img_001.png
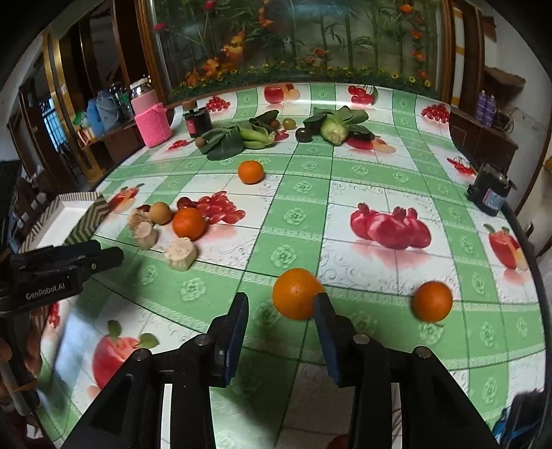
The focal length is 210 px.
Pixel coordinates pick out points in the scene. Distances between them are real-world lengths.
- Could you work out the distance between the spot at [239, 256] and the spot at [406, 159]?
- approximately 29.4 cm
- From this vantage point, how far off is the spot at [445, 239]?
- approximately 17.0 cm
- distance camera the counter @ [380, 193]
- approximately 22.1 cm
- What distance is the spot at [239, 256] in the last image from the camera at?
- approximately 18.3 cm
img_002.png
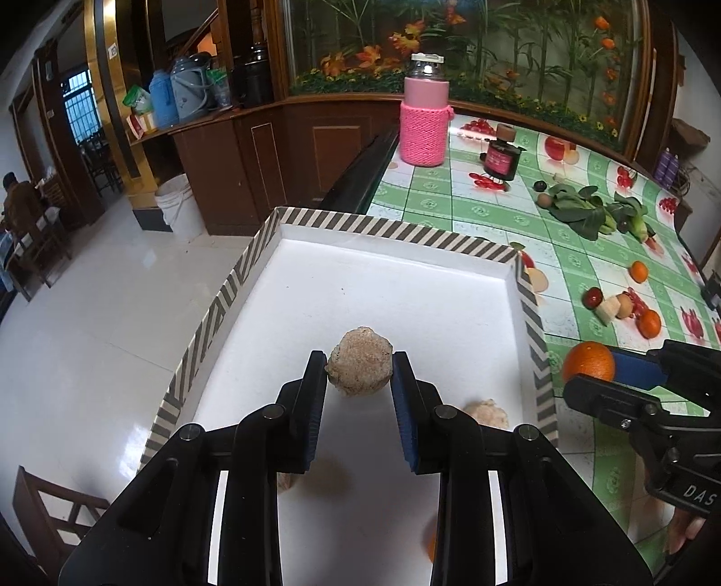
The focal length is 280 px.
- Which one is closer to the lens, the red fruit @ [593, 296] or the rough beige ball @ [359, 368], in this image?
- the rough beige ball
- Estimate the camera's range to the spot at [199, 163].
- approximately 115.6 cm
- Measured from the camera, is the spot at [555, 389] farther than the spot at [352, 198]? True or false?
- false
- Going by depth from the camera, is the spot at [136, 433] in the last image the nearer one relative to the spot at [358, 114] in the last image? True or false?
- true
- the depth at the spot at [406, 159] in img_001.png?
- approximately 27.3 cm
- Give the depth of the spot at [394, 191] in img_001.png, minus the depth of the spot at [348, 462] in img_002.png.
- 8.4 cm
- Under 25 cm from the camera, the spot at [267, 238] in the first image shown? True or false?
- true
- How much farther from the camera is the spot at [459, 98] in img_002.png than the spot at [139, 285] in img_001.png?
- 77.3 cm
